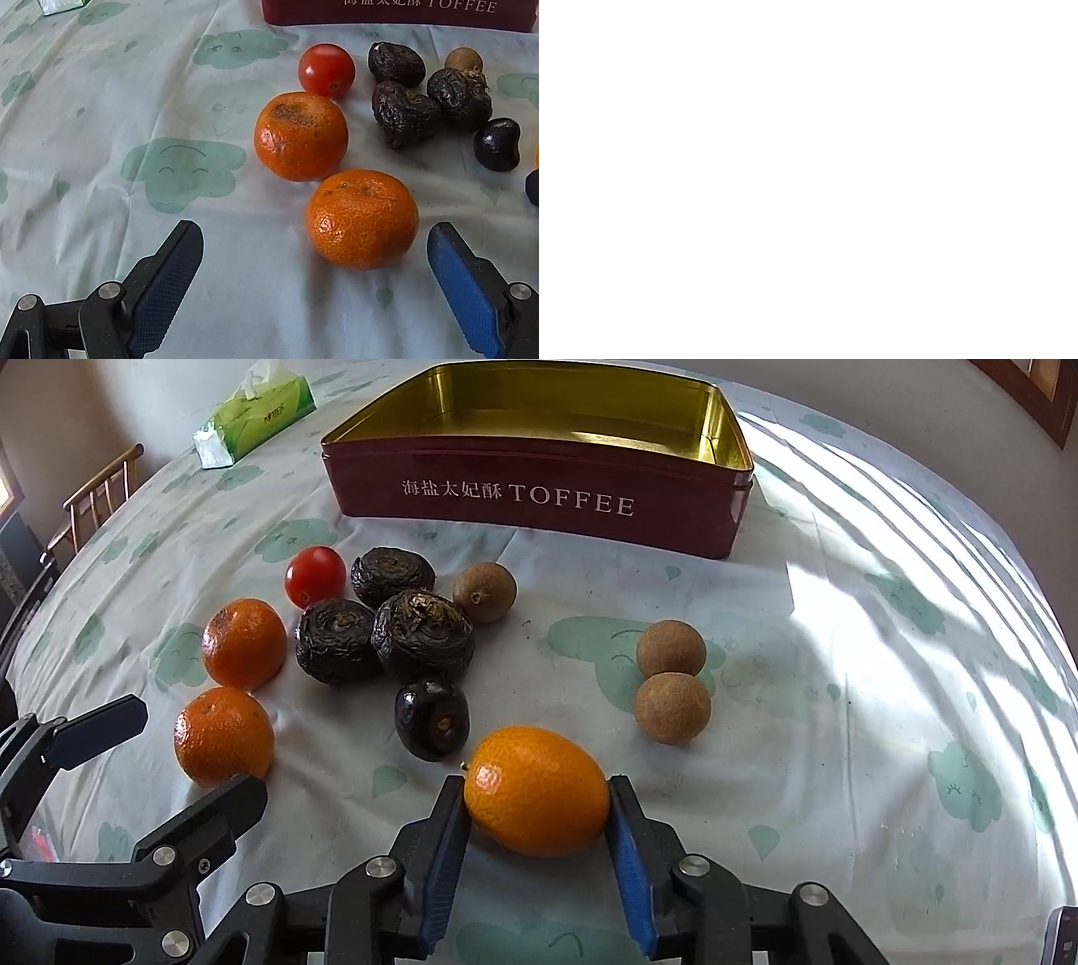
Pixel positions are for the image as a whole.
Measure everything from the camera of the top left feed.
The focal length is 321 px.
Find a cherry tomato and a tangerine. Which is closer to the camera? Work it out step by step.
Cherry tomato: at (327, 70), depth ≈ 16.3 cm
Tangerine: at (361, 219), depth ≈ 10.5 cm
Compare the depths: 10.5 < 16.3
Answer: tangerine
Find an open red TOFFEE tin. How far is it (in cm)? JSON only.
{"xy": [396, 5], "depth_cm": 21.2}
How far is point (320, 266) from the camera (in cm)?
12.4
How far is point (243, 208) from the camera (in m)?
0.141
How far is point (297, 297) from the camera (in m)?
0.117
